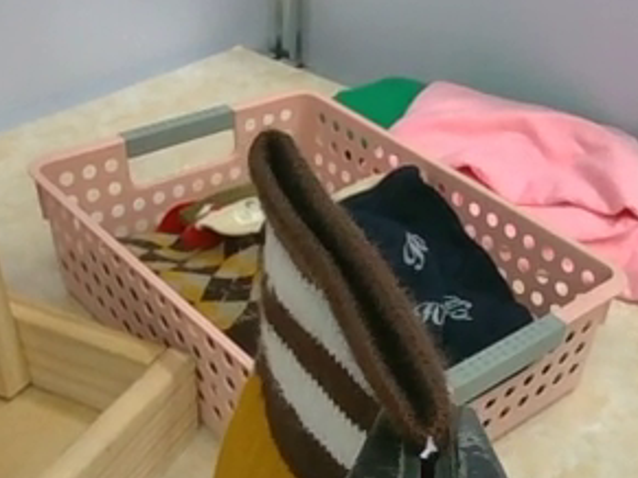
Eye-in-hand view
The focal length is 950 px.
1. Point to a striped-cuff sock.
(332, 319)
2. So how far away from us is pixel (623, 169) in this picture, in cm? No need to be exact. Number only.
67
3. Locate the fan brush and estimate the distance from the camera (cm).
not in view
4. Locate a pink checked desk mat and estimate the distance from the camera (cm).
pink checked desk mat not found
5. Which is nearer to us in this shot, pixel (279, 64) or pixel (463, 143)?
pixel (463, 143)
